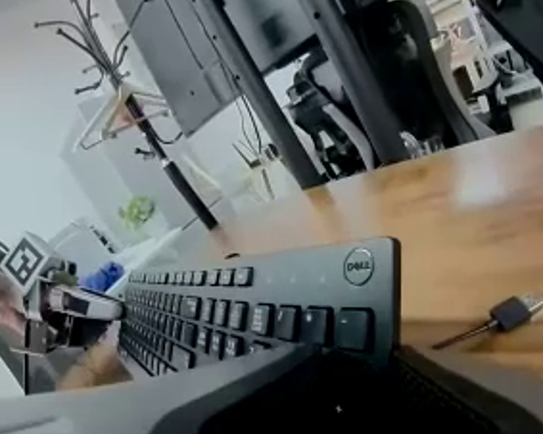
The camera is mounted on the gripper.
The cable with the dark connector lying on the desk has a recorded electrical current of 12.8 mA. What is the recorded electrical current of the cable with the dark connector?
The recorded electrical current of the cable is 12.8 mA.
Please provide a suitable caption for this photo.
A marker-tagged gripper reaches in beside a black keyboard on a desk in an office-like room.
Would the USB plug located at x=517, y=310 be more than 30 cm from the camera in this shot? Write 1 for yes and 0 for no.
0
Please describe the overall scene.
The photo shows a tilted, close view of an office-like workspace, with a black keyboard in the foreground and a dark cable end to its right. A gripper bearing a black-and-white square marker is visible at the left. Behind the desk are a dark stand with hooks and a hanger, dark chairs, and pale walls.
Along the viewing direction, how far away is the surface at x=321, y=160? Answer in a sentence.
Relative to the camera, the surface at x=321, y=160 sits at a depth of 276.9 cm.
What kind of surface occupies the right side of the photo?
It is a brown, wood-look tabletop with a glossy finish.
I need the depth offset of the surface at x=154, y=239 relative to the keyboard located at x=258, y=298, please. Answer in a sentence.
How much farther the surface at x=154, y=239 is than the keyboard located at x=258, y=298 from the camera: 100.2 cm.
